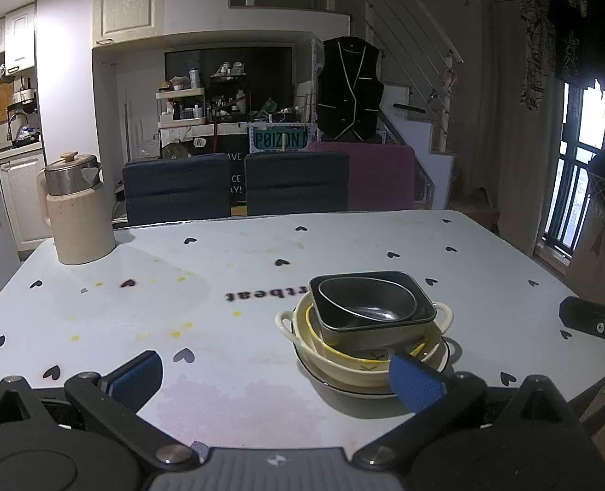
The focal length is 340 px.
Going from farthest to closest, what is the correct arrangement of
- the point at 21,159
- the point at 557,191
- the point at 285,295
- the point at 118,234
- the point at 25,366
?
1. the point at 557,191
2. the point at 21,159
3. the point at 118,234
4. the point at 285,295
5. the point at 25,366

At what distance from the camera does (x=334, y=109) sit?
2.15 metres

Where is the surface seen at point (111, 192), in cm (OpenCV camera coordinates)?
(-135.2, -40.5, 217.4)

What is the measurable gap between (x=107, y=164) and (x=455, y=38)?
284.0 centimetres

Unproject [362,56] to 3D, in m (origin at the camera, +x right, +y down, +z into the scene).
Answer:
(0.416, -1.251, 2.006)

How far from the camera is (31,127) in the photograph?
1.83 metres

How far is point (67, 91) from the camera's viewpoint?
5.570 feet

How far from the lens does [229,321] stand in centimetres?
48.5

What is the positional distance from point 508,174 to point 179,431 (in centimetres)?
328.4

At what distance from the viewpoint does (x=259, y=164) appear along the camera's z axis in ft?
3.78

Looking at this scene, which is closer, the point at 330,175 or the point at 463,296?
the point at 463,296

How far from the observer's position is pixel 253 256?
2.217ft

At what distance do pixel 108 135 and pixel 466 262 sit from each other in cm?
236.5

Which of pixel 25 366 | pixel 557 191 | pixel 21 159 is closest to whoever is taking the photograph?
pixel 25 366

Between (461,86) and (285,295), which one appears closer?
(285,295)

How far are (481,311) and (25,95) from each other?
2802 mm

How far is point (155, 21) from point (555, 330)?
2379 millimetres

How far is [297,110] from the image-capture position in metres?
2.31

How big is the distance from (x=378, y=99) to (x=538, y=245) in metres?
1.89

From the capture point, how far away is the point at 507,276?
0.64m

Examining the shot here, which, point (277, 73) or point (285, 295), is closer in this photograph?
point (285, 295)

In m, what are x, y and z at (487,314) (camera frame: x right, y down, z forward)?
(0.317, 0.111, 0.516)

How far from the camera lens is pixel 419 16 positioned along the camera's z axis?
6.405 feet
